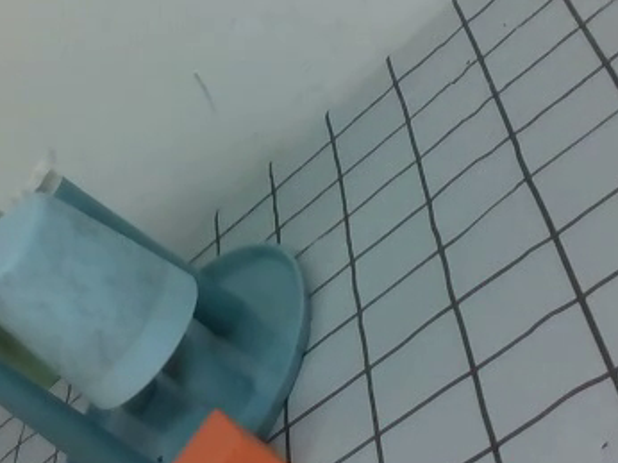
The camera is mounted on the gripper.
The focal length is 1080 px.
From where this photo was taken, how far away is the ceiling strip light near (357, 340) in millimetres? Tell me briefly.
I can't tell, because I don't see any ceiling strip light.
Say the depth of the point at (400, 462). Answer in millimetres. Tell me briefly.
It's roughly 382 mm from the lens.
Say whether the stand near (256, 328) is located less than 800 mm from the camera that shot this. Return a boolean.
true
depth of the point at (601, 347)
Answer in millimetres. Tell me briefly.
That's 350 mm.
